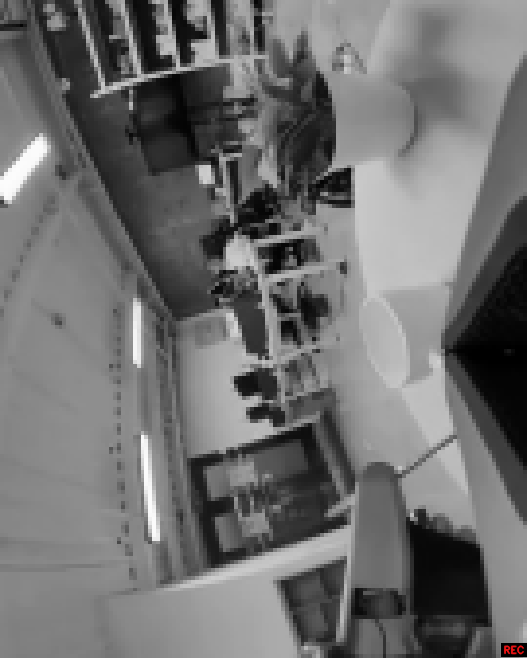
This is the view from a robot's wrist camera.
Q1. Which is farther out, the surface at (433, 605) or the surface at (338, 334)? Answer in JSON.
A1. {"result": "surface at (338, 334)"}

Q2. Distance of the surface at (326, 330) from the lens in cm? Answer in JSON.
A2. {"result_cm": 359}

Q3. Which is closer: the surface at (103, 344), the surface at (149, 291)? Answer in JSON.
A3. {"result": "surface at (103, 344)"}

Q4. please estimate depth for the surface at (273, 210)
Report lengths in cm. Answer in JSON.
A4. {"result_cm": 407}

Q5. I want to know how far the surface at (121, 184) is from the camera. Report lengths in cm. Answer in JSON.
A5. {"result_cm": 402}

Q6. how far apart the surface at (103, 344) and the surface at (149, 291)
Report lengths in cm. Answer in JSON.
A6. {"result_cm": 175}

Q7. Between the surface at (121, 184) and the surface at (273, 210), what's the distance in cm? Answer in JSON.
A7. {"result_cm": 226}

